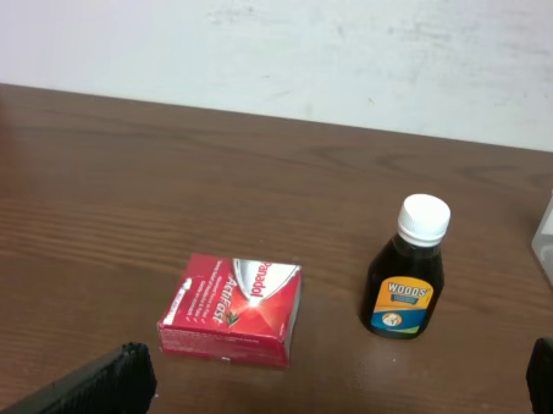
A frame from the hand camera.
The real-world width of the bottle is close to 4.7 centimetres.
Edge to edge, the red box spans 8.3 centimetres.
